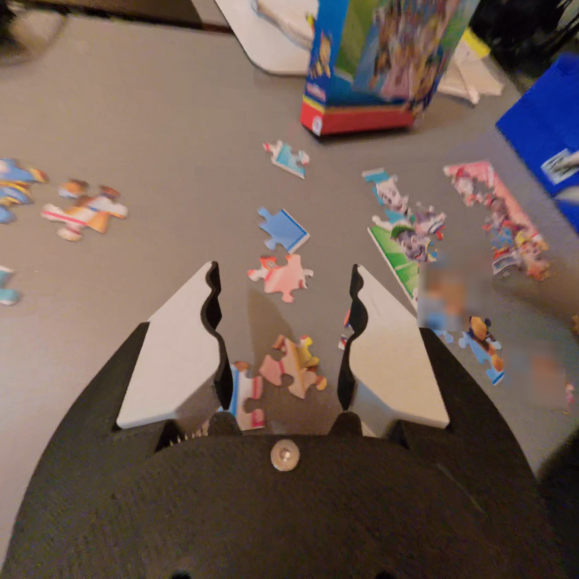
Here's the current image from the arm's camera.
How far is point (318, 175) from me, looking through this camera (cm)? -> 26.4cm
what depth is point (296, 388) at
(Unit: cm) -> 18.0cm
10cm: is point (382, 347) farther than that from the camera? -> no
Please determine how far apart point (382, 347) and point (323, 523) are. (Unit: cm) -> 5.1cm
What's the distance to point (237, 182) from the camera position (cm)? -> 22.7cm
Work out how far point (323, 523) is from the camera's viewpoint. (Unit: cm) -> 4.1cm
